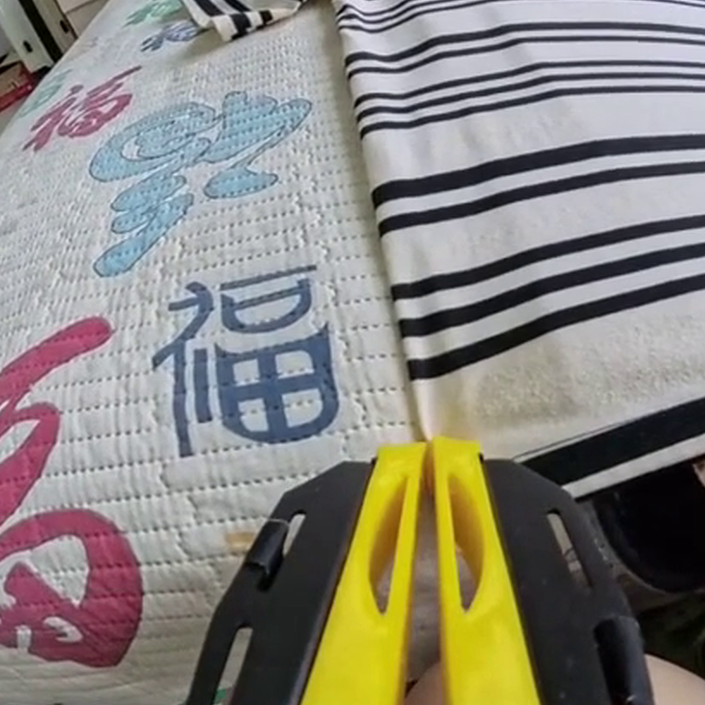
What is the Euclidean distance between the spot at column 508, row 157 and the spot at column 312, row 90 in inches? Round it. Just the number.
8
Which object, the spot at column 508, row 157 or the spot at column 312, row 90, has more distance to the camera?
spot at column 312, row 90
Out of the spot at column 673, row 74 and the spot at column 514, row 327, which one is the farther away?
spot at column 673, row 74
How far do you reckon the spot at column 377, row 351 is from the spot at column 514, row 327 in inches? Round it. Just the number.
3
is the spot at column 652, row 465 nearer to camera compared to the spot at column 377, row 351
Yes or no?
yes
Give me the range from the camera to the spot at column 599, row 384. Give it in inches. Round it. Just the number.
8
